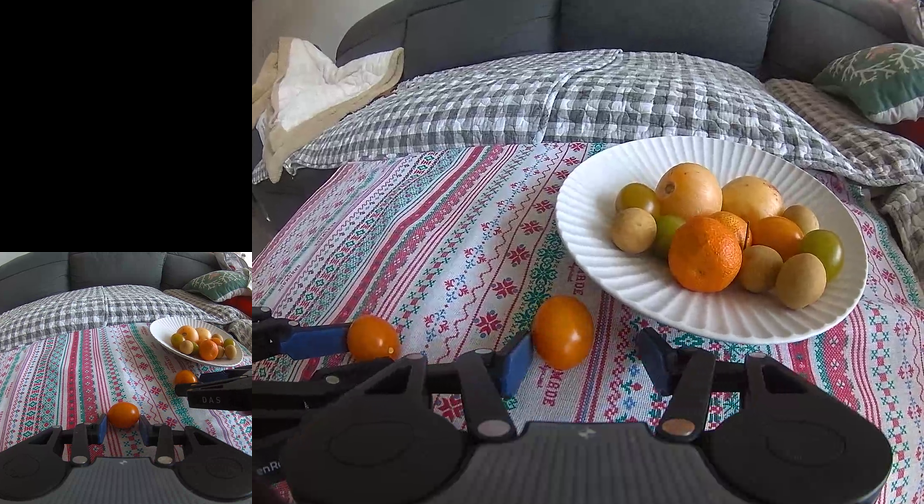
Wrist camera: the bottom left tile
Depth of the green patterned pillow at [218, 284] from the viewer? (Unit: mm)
Approximately 425 millimeters.
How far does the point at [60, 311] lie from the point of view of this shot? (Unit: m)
Approximately 0.345 meters.
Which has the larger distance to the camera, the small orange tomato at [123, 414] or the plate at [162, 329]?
The plate.
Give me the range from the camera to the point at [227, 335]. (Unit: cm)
Approximately 28.3 centimeters.
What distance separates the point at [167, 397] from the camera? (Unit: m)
Approximately 0.203 meters.
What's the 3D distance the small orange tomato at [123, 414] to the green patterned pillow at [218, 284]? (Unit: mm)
Approximately 659 millimeters.
